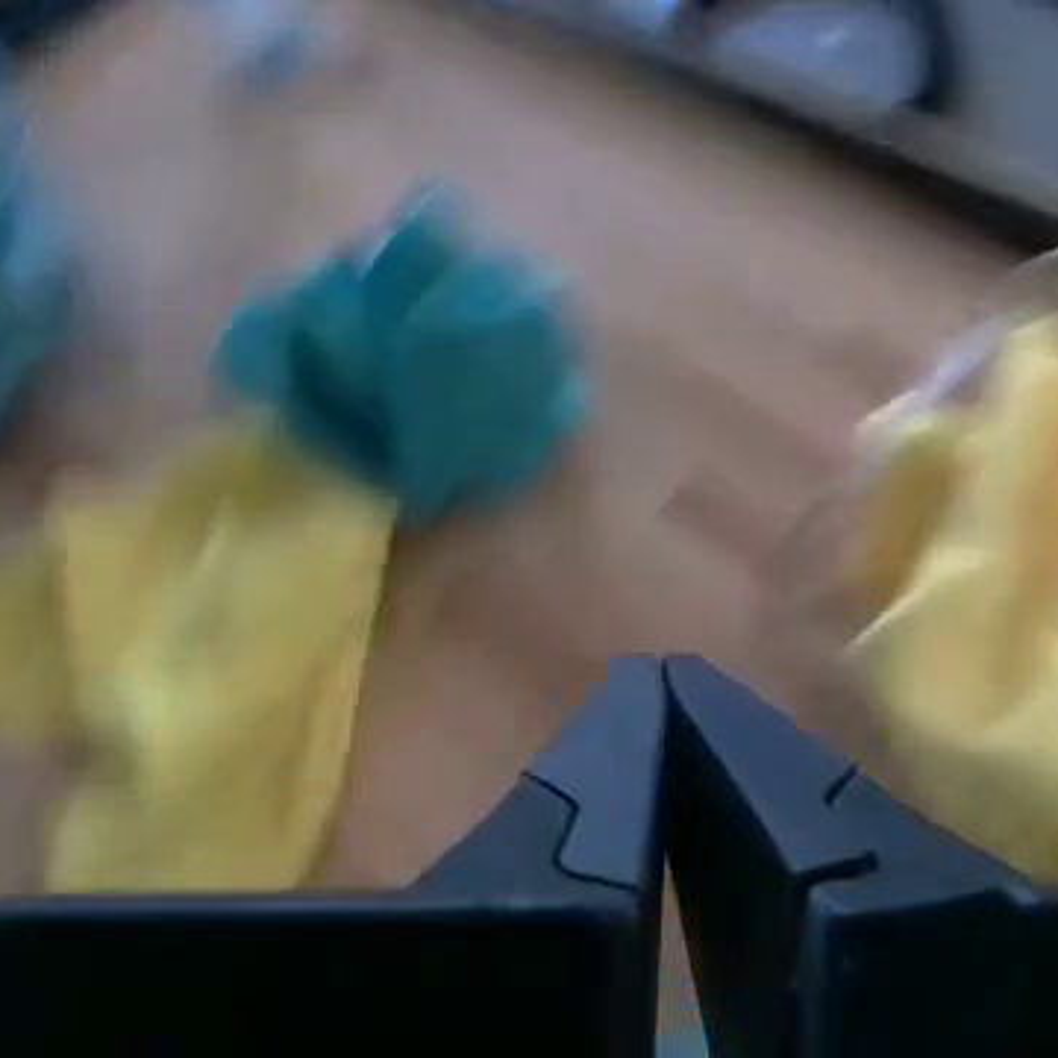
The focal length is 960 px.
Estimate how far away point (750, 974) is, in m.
0.071
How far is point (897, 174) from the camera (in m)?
0.427
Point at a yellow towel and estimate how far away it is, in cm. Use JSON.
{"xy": [154, 642], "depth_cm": 34.1}
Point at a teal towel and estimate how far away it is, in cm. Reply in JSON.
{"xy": [407, 354], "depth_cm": 35.2}
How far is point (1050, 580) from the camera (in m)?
0.245
